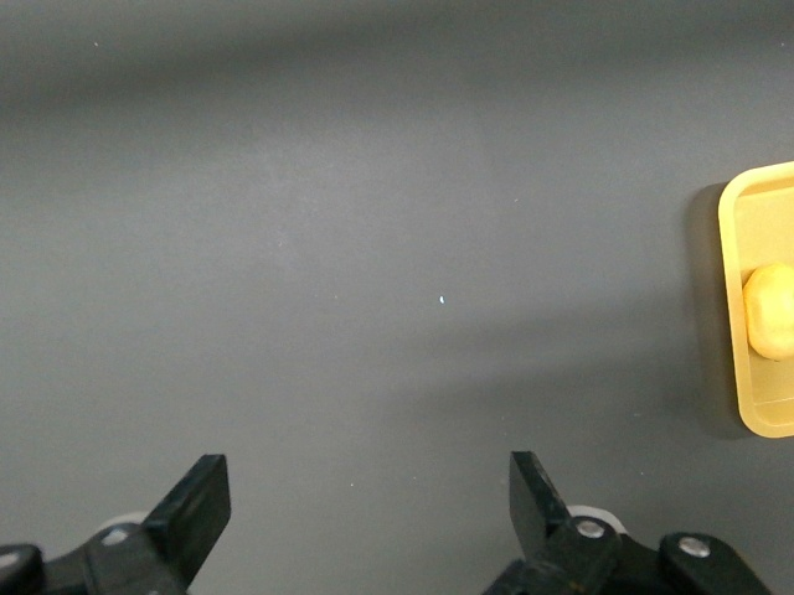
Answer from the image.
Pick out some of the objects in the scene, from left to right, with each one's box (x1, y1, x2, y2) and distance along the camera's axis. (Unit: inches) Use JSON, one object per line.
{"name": "yellow plastic tray", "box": [718, 162, 794, 438], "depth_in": 18.5}
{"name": "yellow oval object", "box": [743, 263, 794, 361], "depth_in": 17.3}

